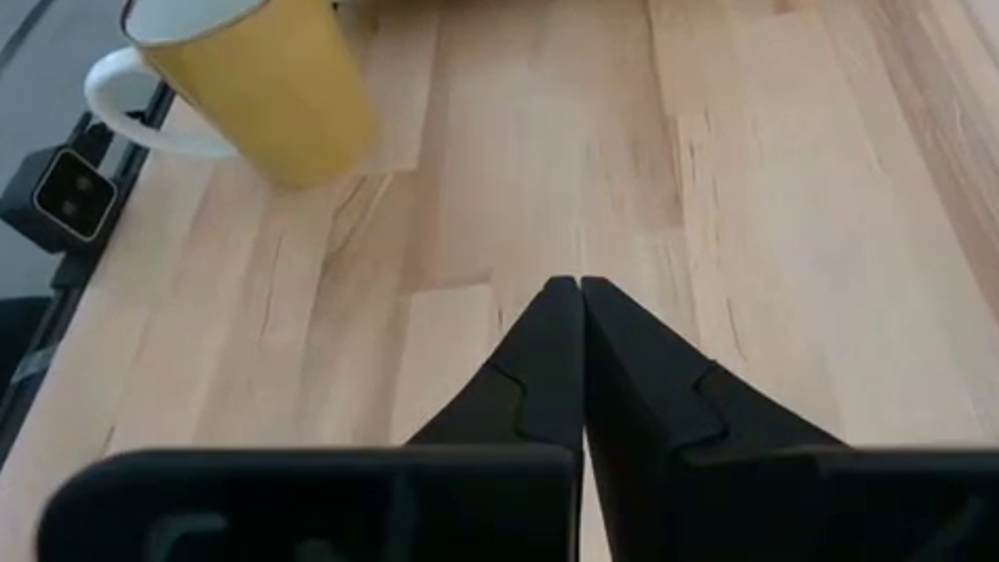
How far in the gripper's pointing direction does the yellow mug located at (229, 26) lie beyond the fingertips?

About 21.6 centimeters

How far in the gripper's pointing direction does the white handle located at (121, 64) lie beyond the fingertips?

About 24.0 centimeters

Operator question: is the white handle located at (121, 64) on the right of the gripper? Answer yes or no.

No

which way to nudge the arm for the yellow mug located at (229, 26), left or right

Left

